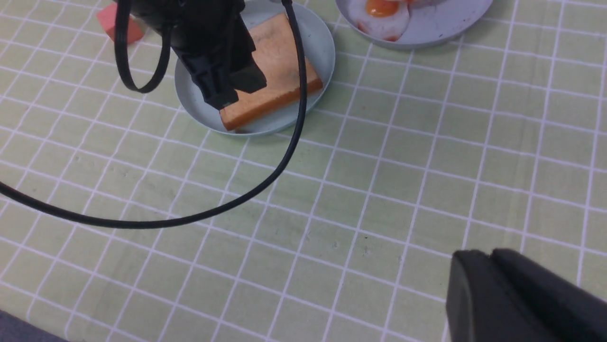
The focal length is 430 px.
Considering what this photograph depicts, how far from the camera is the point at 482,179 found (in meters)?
0.415

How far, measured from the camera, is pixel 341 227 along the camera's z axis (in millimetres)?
417

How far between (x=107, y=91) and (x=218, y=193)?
0.688ft

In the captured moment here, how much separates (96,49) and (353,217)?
406 millimetres

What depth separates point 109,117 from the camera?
0.514 m

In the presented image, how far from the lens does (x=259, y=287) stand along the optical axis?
1.333 feet

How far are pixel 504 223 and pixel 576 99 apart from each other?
0.153 metres

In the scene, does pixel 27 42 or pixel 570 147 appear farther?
pixel 27 42

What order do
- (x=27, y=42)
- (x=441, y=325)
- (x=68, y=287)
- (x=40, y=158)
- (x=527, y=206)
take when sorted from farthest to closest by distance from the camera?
(x=27, y=42)
(x=40, y=158)
(x=68, y=287)
(x=527, y=206)
(x=441, y=325)

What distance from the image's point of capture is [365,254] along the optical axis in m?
0.403

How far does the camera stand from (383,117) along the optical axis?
0.458 m

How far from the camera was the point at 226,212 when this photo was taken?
0.442 meters

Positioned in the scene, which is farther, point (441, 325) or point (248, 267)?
point (248, 267)

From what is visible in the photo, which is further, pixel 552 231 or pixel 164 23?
pixel 552 231

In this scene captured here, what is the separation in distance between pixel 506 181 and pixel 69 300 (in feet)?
1.451

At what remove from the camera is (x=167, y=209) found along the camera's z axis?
45.3 cm

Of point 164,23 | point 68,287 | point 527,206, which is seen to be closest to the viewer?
point 164,23

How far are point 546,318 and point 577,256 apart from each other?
0.347 m

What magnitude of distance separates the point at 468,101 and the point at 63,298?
1.502 ft

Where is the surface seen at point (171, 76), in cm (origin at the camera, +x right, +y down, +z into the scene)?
(-17.1, -12.4, 52.4)

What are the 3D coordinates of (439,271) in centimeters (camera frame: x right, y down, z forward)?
(11.4, 8.3, 38.8)

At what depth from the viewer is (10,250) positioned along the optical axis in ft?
1.517

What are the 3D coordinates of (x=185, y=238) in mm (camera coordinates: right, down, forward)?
(-129, 60, 437)
